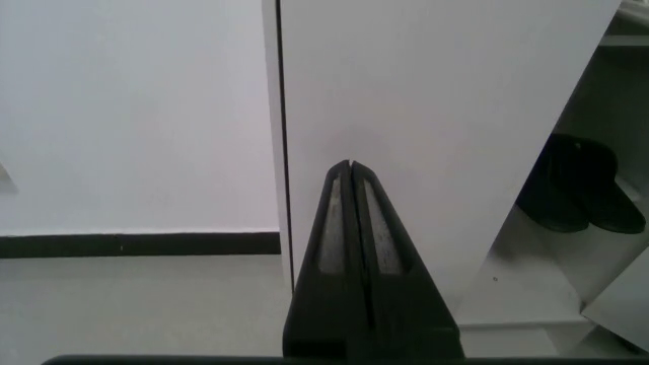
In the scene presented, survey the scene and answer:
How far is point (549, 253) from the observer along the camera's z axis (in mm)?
666

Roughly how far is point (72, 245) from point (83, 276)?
7.8 centimetres

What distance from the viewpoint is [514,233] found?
701 millimetres

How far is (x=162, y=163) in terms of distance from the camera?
0.66m

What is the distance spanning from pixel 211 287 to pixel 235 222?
6.17 inches

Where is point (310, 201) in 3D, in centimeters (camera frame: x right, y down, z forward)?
(-1.2, 1.5, 33.9)

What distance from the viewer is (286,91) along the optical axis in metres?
0.27

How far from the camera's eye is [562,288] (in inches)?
24.10

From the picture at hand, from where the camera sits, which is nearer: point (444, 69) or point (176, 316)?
point (444, 69)

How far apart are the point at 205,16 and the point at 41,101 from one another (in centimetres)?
34.0

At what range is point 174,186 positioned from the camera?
698 mm

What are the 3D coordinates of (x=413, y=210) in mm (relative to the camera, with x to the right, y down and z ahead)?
(100, 26, 365)

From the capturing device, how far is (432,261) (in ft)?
1.40

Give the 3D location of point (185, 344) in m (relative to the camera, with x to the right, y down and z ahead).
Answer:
(-0.278, 0.320, 0.672)

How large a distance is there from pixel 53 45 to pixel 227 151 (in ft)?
1.02

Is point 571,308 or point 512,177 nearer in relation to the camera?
point 512,177

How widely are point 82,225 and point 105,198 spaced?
0.371 ft

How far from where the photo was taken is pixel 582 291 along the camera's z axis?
0.59m

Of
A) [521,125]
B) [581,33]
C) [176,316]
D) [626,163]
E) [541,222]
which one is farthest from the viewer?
[176,316]

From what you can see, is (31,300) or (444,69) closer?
(444,69)

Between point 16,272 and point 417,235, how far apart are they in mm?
925

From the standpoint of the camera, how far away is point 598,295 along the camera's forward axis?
0.55m

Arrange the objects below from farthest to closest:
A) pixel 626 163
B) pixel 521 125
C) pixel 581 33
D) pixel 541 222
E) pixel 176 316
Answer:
1. pixel 176 316
2. pixel 626 163
3. pixel 541 222
4. pixel 521 125
5. pixel 581 33
